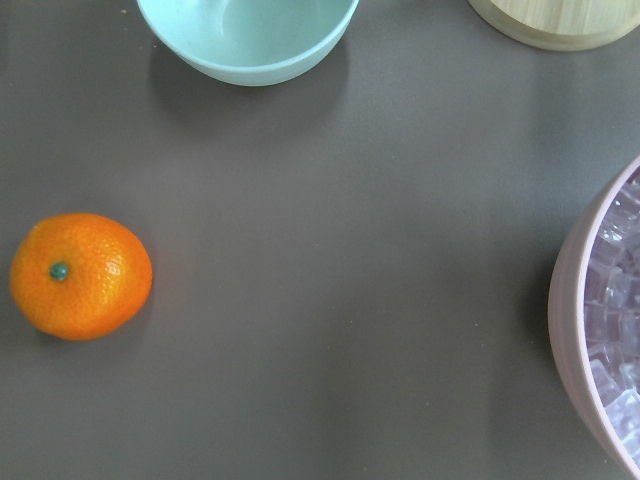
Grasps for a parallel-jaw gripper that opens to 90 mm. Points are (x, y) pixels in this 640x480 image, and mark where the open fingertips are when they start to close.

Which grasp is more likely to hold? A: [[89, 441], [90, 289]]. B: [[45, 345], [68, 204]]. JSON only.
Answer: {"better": "B", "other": "finger_hits_object"}

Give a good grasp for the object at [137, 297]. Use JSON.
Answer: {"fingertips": [[74, 354], [104, 203]]}

